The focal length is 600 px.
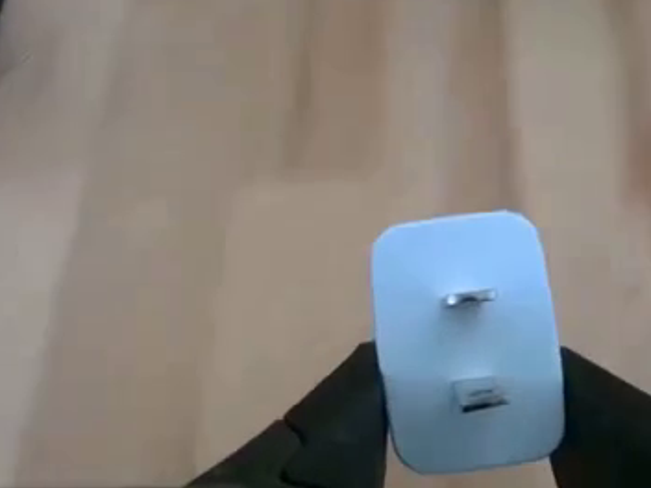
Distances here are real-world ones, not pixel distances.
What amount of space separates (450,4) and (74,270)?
0.159 meters

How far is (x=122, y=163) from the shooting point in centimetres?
20.7

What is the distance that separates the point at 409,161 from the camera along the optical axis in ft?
0.645

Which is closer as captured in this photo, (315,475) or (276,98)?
(315,475)

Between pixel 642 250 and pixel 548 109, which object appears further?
pixel 548 109

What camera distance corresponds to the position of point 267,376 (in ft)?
0.570

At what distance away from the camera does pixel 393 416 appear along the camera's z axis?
84 mm

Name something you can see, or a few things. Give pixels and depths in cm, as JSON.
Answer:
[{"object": "small white block", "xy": [463, 342], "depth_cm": 8.5}]

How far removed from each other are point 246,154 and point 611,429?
0.156 metres

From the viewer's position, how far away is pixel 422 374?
8.5cm

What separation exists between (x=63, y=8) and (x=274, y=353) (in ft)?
0.512

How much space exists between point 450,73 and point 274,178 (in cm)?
7.2

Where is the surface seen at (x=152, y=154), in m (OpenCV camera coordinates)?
(-0.056, -0.029, 0.207)

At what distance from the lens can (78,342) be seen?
0.184 m

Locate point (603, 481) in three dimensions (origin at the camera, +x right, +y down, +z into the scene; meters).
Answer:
(0.036, 0.031, 0.073)

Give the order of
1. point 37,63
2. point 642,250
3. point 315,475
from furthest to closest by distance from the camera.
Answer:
point 37,63
point 642,250
point 315,475

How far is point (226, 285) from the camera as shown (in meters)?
0.186

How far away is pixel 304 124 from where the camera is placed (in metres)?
0.206
